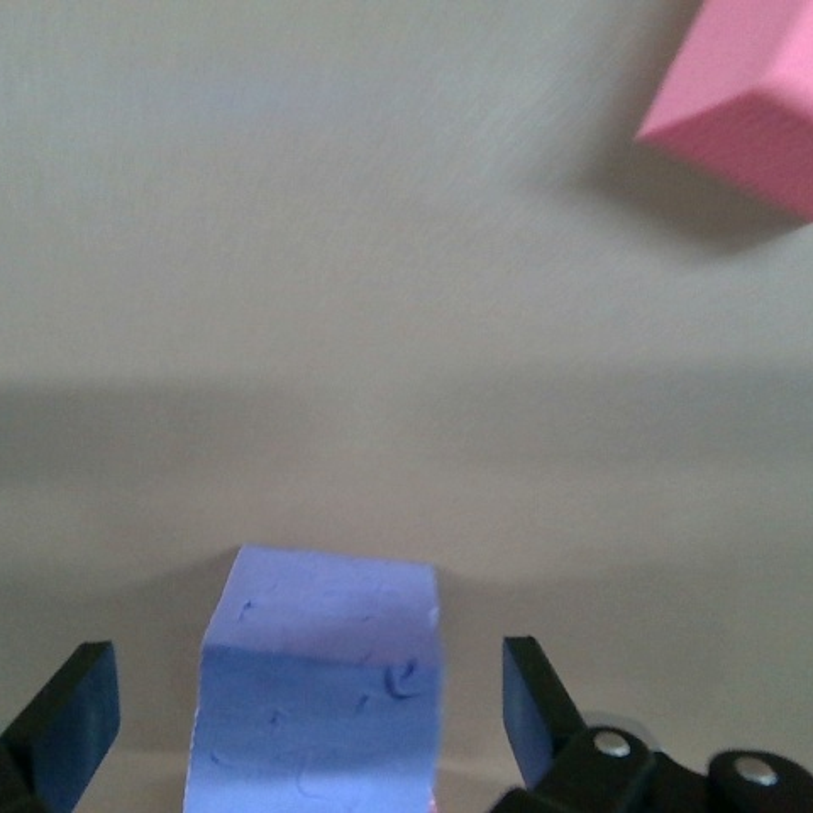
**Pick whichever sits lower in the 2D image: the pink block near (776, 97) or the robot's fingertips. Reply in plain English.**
In the 2D image, the robot's fingertips appear lower than the pink block near (776, 97).

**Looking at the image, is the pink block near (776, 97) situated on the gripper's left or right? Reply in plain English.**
Right, I think.

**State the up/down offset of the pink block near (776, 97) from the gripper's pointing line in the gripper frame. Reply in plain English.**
Roughly 5.0 in up.

